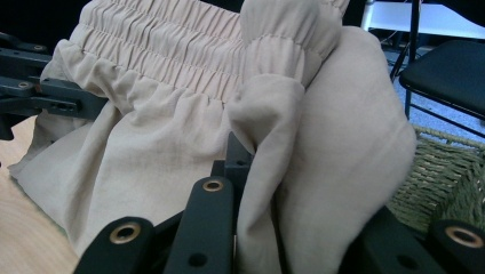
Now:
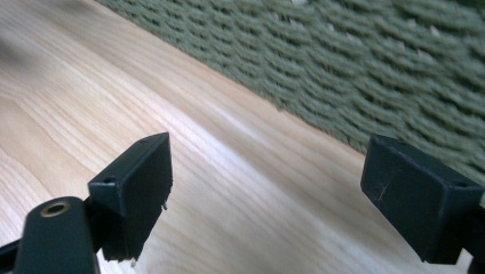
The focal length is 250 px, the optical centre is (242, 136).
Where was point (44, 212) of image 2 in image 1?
on the gripper
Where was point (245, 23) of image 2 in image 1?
out of view
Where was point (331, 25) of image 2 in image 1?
out of view
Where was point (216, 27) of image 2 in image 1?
out of view
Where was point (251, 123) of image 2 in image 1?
out of view
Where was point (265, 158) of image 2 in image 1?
out of view
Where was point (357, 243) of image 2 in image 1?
out of view
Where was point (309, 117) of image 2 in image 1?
out of view
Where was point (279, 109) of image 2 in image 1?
out of view
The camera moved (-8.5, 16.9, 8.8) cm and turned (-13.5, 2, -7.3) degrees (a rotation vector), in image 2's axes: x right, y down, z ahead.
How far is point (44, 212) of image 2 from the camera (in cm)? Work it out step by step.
In image 1: it moves with the camera, so can't triangulate
Estimated depth ≈ 5.8 cm
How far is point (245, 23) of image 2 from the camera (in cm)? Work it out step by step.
In image 1: out of view, so can't triangulate
Estimated depth ≈ 13.7 cm
